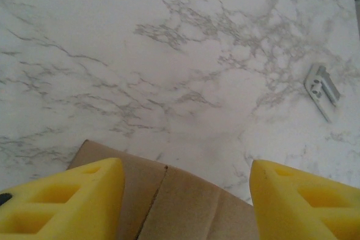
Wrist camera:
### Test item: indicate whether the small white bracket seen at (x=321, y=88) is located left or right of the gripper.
right

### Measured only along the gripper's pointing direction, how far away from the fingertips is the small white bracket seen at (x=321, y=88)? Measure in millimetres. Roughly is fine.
about 309 mm

